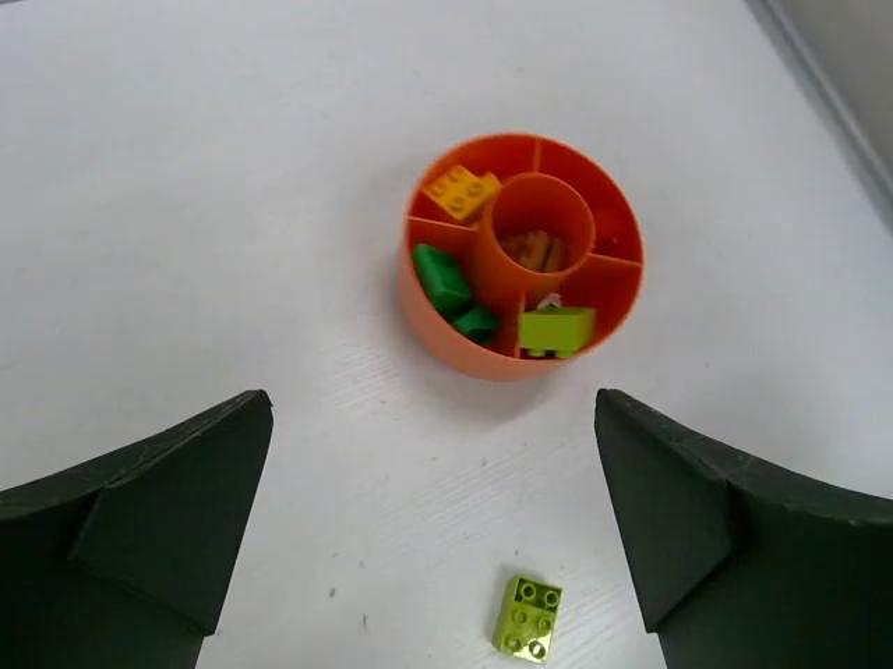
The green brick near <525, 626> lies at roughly 34.5cm from the camera.
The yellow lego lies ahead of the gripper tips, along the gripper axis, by 20.8cm.
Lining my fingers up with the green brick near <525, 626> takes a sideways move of 5.3cm right.
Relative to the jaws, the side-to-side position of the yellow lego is 1.3cm right.
